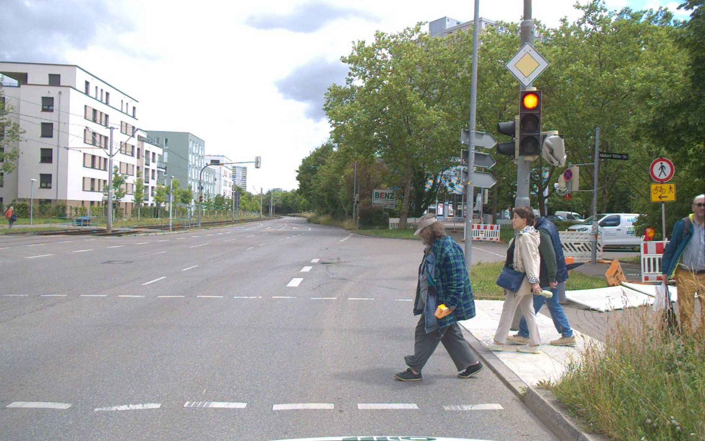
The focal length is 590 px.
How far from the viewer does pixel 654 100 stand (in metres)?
16.5

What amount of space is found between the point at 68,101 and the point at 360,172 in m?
37.2

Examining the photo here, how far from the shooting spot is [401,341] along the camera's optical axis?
293 inches

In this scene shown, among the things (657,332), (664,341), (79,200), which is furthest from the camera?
(79,200)

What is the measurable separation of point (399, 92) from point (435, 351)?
3601 cm

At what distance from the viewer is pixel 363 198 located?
58278 millimetres

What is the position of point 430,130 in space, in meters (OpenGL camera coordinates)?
(4.94, 5.64, -40.61)

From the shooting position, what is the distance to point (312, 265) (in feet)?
57.0

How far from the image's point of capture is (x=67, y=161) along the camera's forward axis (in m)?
70.1

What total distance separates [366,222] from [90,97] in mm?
44169

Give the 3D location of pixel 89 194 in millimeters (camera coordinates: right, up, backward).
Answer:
(-34642, 2759, -76376)

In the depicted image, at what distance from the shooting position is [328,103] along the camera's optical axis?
1743 inches

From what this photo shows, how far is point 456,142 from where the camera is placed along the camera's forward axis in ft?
157

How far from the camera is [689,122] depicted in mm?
15587

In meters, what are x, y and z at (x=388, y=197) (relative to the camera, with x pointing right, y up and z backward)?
(2.83, 1.72, -55.32)

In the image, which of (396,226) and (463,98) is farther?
(396,226)

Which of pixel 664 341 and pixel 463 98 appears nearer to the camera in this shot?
pixel 664 341

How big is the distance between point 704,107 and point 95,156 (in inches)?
3005

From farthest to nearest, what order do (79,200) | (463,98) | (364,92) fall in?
(79,200), (364,92), (463,98)

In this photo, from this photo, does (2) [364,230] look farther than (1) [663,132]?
Yes

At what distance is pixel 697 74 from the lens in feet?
53.1

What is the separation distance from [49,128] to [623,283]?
72557 mm

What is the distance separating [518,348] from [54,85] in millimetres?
77279
